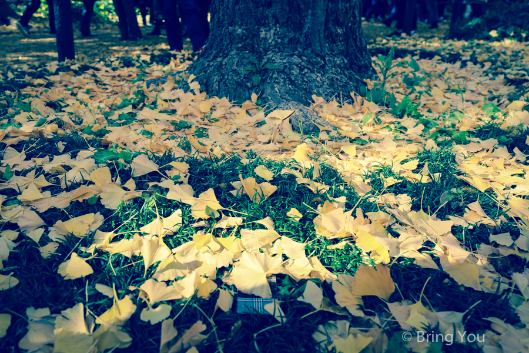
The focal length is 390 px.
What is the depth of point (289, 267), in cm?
60.5
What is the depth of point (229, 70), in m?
1.247
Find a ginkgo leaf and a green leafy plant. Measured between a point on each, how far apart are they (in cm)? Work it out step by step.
Ginkgo leaf: pixel (254, 273), depth: about 57.1 cm
Green leafy plant: pixel (258, 69), depth: about 122.2 cm
Difference in the image plane: about 47.9 cm
Depth difference = 122.2 - 57.1 = 65.1 cm
Total distance = sqrt(difference in the image plane^2 + depth difference^2) = sqrt(47.9^2 + 65.1^2) = 80.8 cm
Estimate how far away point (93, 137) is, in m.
0.965
